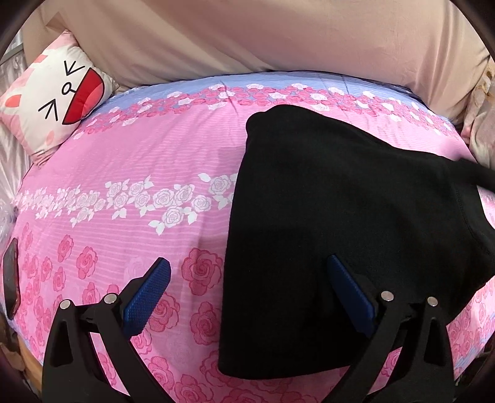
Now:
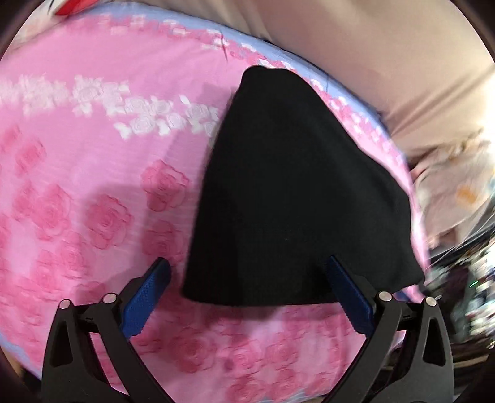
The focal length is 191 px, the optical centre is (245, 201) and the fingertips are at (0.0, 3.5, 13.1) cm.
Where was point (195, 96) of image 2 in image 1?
[214, 168]
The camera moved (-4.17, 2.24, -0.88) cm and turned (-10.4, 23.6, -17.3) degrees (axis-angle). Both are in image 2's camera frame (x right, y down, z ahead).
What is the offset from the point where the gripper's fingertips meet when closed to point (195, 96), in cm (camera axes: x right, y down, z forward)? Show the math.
Same point in image 1: (214, 168)
Lens distortion: too large to triangulate
Depth ≈ 18.2 cm
Right of the camera ≈ -5.5 cm
Down from the camera ≈ -11.6 cm
From the fingertips = (right, down, depth) − fingertips = (-5.5, -11.6, 18.2) − (0.0, 3.5, 13.1) = (-5.5, -15.1, 5.1) cm
Would the fingertips close on that exact spot? no
